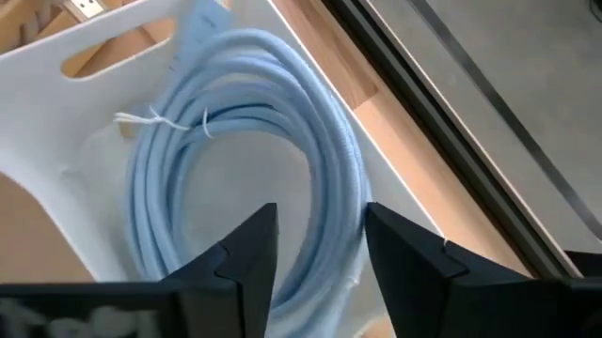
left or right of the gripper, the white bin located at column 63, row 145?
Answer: left
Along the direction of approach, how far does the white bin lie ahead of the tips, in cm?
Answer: 7.1
